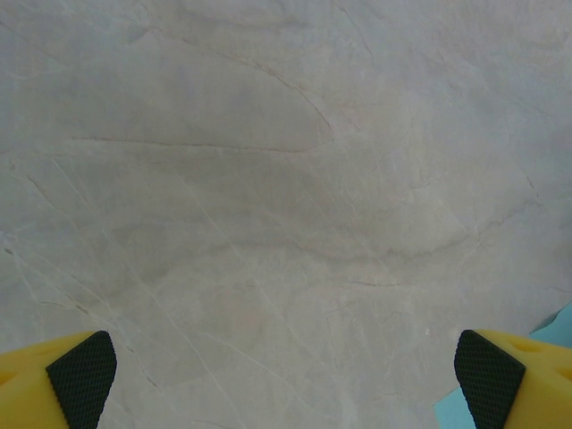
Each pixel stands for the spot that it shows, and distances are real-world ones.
Going straight from point (455, 397) to point (298, 104) covers 18.5 centimeters.
Taking depth into account, point (18, 287) and point (553, 239) are 31.3 centimeters apart.
Point (505, 36) and point (559, 253) are 16.0 centimeters apart.
